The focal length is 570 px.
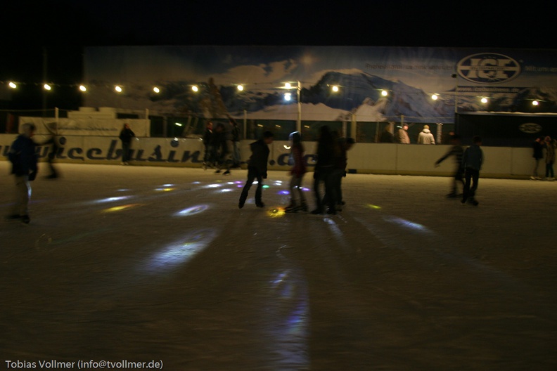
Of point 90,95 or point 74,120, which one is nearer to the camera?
point 74,120

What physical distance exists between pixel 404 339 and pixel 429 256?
2965 mm

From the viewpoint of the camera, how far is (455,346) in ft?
12.4

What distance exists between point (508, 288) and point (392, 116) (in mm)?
23904

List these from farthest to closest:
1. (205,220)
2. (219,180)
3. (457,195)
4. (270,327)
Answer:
1. (219,180)
2. (457,195)
3. (205,220)
4. (270,327)

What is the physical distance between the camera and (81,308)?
14.7 feet

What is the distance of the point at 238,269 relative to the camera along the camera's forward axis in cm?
593

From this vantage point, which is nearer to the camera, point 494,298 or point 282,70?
point 494,298

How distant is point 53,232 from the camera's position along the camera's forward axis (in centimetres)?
798

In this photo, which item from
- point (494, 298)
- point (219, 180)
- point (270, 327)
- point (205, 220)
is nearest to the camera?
point (270, 327)

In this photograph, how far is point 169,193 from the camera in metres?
13.3

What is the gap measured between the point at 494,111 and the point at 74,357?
28.1m

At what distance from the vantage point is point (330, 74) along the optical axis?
29812mm

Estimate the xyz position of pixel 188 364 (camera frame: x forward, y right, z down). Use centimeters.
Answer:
(342, -54, 108)

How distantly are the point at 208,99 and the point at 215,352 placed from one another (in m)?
27.1

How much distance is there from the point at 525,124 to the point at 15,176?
25.8 meters

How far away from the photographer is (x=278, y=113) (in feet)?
95.6

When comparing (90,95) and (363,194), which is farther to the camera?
(90,95)

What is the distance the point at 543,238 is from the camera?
8133mm

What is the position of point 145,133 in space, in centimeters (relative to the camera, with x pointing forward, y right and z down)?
(2456, -576, -223)

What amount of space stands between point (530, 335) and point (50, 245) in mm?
5520

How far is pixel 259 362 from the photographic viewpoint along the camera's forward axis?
347 cm

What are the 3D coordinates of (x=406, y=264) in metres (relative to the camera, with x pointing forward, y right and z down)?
(6.25, 1.40, 0.87)
